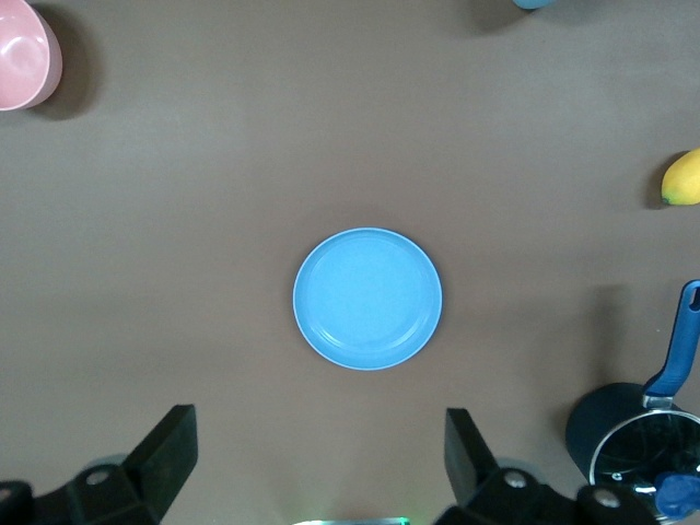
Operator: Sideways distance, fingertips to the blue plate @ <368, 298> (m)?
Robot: 0.04 m right
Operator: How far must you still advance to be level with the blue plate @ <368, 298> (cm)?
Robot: 41 cm
